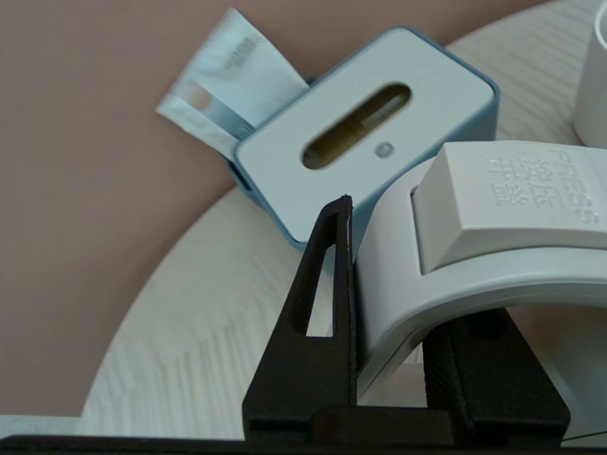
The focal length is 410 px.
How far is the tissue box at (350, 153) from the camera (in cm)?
29.0
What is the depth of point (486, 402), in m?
0.074
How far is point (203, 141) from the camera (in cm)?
38.4
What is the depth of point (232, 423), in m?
0.324
